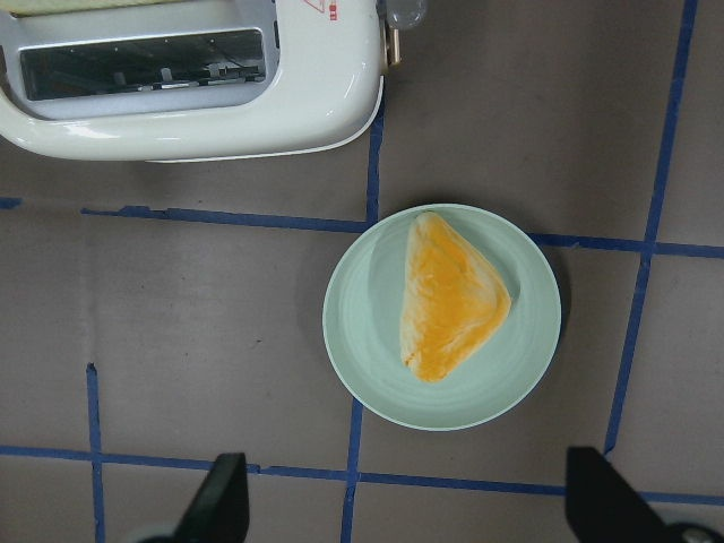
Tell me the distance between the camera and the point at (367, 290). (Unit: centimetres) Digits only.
45.1
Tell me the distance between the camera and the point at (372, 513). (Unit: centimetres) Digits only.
50.5
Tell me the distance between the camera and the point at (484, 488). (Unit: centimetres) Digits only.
49.8
